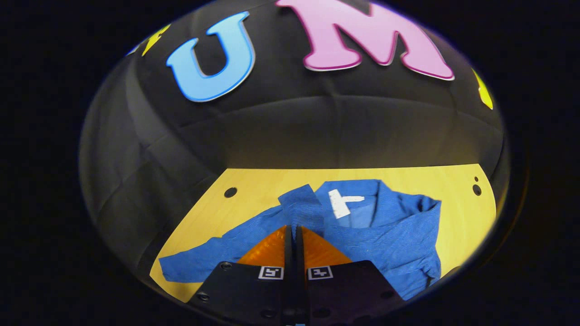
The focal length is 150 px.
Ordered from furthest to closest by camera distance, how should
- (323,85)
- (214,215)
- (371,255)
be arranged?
(214,215)
(323,85)
(371,255)

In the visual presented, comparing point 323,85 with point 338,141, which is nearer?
point 323,85

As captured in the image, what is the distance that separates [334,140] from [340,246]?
0.300 meters

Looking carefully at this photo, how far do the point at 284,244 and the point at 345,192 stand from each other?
0.308 meters

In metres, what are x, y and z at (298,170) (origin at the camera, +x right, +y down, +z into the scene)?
(0.026, 0.014, 0.513)

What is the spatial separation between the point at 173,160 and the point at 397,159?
2.826 ft

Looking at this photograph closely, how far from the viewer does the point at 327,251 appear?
8.5 centimetres

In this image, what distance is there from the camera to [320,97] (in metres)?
0.300

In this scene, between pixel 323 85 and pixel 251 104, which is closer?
pixel 323 85

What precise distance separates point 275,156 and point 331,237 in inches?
13.42

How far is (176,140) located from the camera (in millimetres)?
433

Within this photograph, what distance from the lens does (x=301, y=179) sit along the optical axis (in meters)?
0.469

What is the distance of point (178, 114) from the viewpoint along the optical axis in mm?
362

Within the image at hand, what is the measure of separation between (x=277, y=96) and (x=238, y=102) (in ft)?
0.396

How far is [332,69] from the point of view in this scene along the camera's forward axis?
236 mm

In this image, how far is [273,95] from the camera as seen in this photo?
1.068 feet

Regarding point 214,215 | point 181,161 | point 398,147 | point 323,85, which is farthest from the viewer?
point 181,161

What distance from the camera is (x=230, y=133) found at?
43.6 cm

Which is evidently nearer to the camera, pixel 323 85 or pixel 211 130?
pixel 323 85

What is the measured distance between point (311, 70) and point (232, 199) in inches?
19.00

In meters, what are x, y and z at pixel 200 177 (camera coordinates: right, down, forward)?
(-0.436, 0.061, 0.599)

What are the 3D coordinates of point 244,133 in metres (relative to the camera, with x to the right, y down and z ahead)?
(-0.150, -0.120, 0.436)

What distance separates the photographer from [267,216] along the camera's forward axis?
13.77 inches
